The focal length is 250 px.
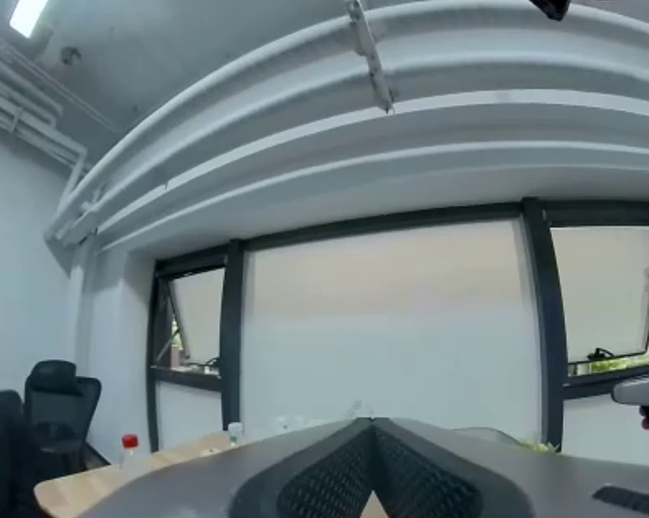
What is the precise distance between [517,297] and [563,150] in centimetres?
66.7

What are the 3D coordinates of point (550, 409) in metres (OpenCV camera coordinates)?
(0.907, 0.591, 0.642)

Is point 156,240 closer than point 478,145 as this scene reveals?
No

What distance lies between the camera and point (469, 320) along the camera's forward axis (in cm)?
97.2

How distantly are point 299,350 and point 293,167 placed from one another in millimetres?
920

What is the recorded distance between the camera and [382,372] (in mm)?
1059

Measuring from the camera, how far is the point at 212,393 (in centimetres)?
140.2

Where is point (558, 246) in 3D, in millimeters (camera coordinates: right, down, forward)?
(1187, -109, 961)

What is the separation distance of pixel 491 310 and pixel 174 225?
72.35 inches

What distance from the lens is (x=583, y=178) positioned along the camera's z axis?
2.360 ft

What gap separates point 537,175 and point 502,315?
62.6cm

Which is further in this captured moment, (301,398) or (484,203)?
(301,398)

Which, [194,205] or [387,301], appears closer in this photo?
[387,301]

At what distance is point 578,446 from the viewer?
1.815 feet

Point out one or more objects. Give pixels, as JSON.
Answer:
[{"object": "windows", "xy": [387, 322]}]

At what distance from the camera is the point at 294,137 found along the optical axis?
1073mm

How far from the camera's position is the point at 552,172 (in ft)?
2.453

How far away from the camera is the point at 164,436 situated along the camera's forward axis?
4.908ft
